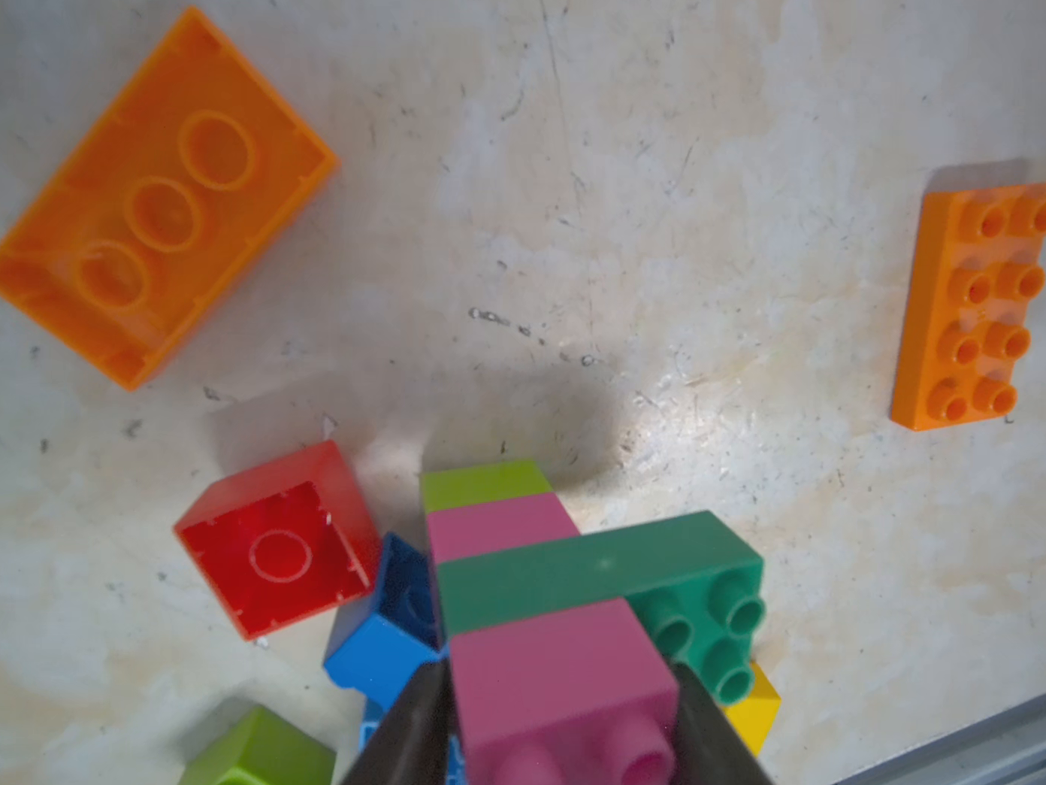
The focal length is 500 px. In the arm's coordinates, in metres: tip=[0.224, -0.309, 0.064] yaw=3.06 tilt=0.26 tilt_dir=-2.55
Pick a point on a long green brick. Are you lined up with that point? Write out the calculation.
Long green brick: pixel (498, 482)
Spot straight below the gripper: (501, 522)
Error right in the image ~ -0.002 m
Error up in the image ~ 0.018 m
Image right, in the arm's axes = (cos(yaw), sin(yaw)) = (cos(3.06), sin(3.06)) = (-0.997, 0.082)
Image up, in the arm's axes = (-sin(yaw), cos(yaw)) = (-0.082, -0.997)
Move = error right * image right + error up * image up = -0.002 * (-0.997, 0.082) + 0.018 * (-0.082, -0.997) = (0.001, -0.018) m
Goal = tip + move = (0.224, -0.309) + (0.001, -0.018) = (0.225, -0.327) m
Distance to move = sqrt(0.001**2 + (-0.018)**2) = 0.018 m
Lined up (within 0.02 m)? 0.018 < 0.02, so yes
